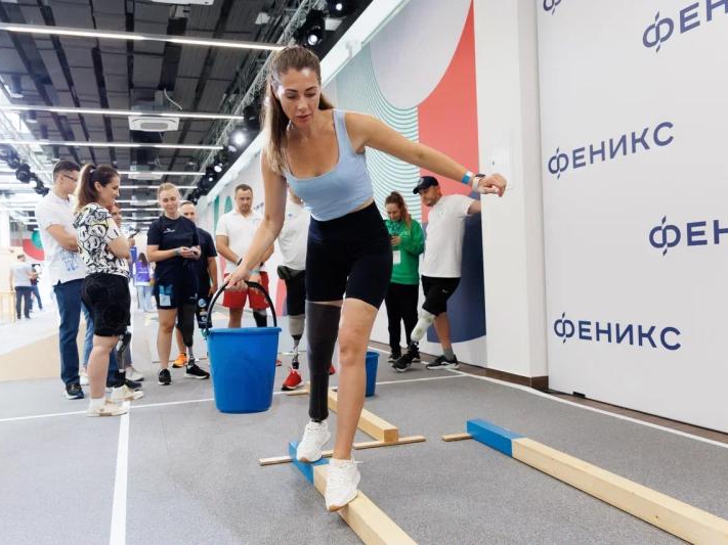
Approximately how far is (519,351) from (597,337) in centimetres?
56

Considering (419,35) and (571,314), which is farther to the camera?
(419,35)

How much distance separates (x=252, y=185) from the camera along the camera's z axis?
12.2 metres

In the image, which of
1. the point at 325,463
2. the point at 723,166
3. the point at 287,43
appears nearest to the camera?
the point at 325,463

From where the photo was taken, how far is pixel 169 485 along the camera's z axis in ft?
6.69

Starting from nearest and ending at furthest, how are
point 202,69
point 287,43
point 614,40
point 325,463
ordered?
point 325,463 → point 614,40 → point 287,43 → point 202,69

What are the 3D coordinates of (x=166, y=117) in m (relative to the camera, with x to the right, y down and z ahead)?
(-3.24, -2.55, 9.31)

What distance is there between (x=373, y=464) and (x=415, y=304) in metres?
2.45

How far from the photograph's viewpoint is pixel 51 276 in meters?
3.57

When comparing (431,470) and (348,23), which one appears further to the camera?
(348,23)

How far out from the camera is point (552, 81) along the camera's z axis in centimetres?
345

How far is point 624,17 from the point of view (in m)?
2.97

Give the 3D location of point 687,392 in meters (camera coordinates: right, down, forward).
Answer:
(1.48, 0.55, 2.67)

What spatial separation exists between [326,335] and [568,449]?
45.6 inches

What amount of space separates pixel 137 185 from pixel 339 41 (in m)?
14.0

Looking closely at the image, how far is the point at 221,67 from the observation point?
29.3ft

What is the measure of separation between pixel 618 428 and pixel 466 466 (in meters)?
0.90

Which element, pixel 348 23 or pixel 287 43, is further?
pixel 287 43

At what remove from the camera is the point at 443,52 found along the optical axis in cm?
467

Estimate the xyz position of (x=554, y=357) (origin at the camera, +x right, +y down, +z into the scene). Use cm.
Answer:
(114, 51, 349)

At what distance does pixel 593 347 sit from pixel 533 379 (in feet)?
1.53

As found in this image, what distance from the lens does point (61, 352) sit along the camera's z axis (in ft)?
11.8

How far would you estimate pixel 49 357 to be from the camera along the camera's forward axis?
574cm
